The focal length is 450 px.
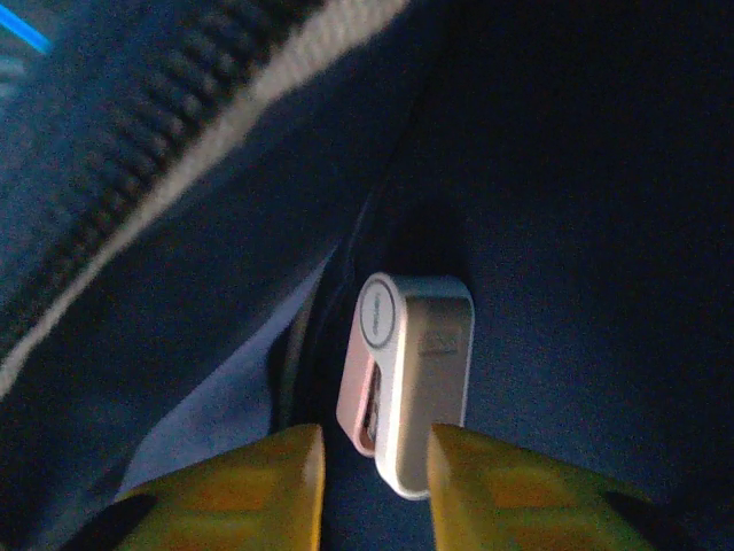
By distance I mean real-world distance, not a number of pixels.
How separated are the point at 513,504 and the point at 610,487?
0.56 inches

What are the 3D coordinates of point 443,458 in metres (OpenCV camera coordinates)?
(0.012, 0.030, 0.075)

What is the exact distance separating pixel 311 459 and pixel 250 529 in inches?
0.87

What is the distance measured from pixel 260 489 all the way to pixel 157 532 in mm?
17

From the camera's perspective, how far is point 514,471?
70 millimetres

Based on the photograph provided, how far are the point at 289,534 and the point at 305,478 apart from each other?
0.012 meters

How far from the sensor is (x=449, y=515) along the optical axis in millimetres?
71

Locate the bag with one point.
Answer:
(574, 171)

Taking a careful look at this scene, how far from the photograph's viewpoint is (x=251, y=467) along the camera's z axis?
0.071m

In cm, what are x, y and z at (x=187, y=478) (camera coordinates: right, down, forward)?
(-2.8, 3.0, 6.8)

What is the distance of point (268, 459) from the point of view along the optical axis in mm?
73

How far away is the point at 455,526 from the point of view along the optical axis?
6.6 cm

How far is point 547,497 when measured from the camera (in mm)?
67

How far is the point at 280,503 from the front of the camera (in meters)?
0.061

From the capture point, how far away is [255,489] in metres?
0.068
